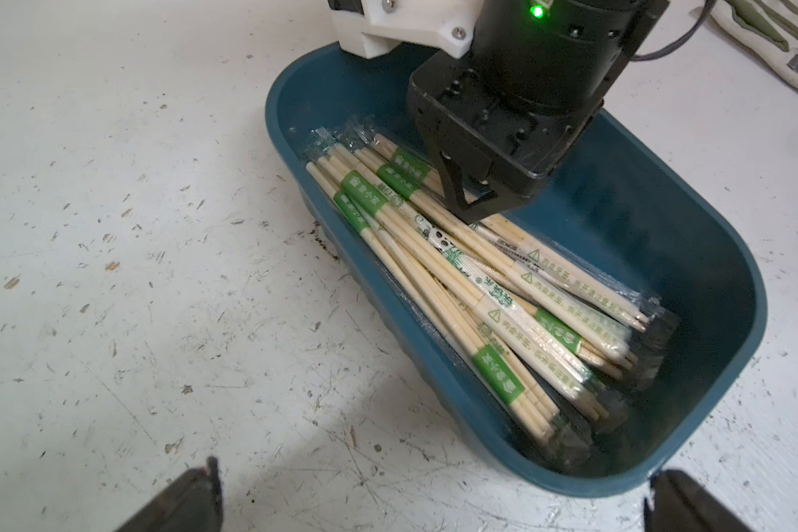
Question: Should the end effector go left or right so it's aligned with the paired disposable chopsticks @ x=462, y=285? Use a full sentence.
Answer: Relative to the end effector, the paired disposable chopsticks @ x=462, y=285 falls on the right.

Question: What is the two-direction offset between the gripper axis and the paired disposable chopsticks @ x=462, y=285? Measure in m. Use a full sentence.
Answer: The sideways and vertical offset from the gripper's axis to the paired disposable chopsticks @ x=462, y=285 is 0.014m to the right and 0.048m down.

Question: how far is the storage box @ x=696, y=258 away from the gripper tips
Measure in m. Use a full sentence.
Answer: The storage box @ x=696, y=258 is located 0.204m from the end effector's fingertips.

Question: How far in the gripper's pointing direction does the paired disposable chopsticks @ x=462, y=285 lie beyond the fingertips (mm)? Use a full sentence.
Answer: Measured along the approach axis, the fingertips are short of the paired disposable chopsticks @ x=462, y=285 by 151mm.

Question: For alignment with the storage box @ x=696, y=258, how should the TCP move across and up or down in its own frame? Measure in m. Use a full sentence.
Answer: To line the gripper up with the storage box @ x=696, y=258 in its own frame, it should move 0.139m to the right and 0.029m down.

